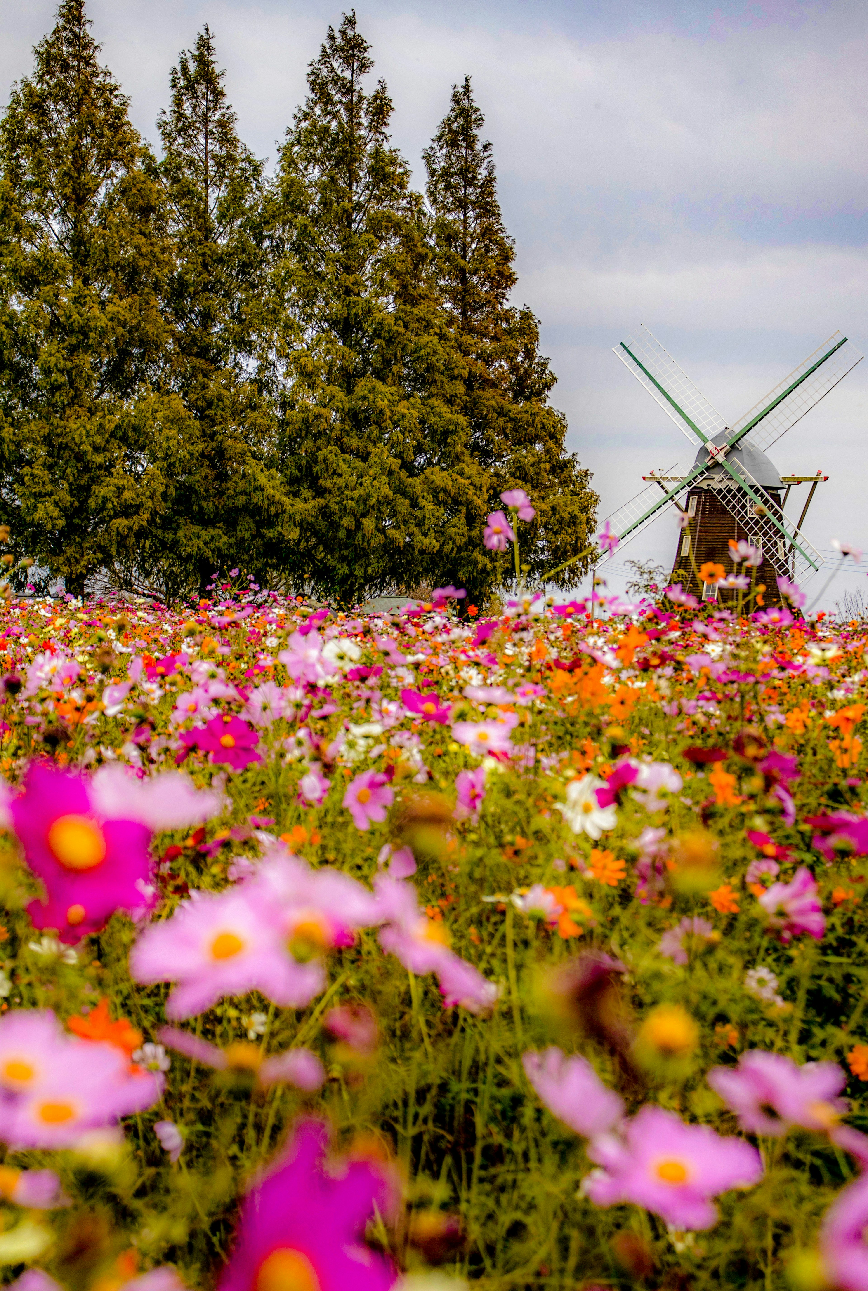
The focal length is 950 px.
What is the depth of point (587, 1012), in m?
0.45
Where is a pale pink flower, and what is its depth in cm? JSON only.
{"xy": [572, 1091], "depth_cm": 39.3}
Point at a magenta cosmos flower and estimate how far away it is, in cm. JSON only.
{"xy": [97, 839], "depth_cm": 42.9}
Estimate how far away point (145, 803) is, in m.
0.44
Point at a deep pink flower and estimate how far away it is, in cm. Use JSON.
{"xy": [669, 1169], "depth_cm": 37.1}
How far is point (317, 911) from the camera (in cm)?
38.8
